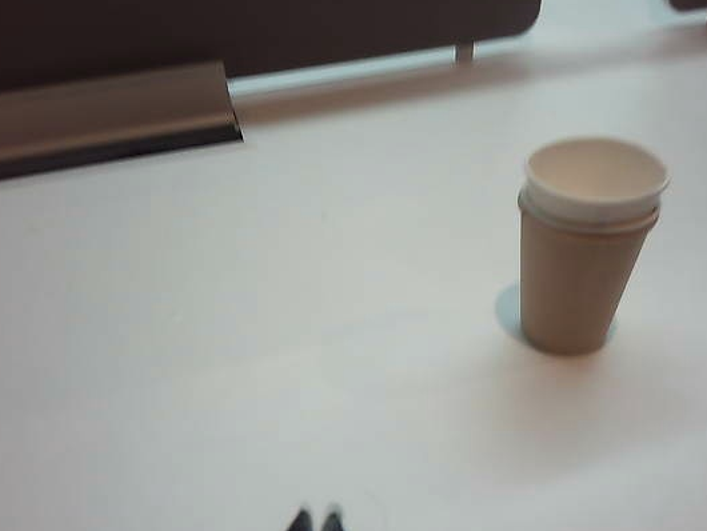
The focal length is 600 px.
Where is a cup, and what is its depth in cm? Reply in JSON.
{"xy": [570, 208], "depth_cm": 30.8}
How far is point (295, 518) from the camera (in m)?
0.301
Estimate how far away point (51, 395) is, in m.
0.378
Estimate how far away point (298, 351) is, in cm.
39.4
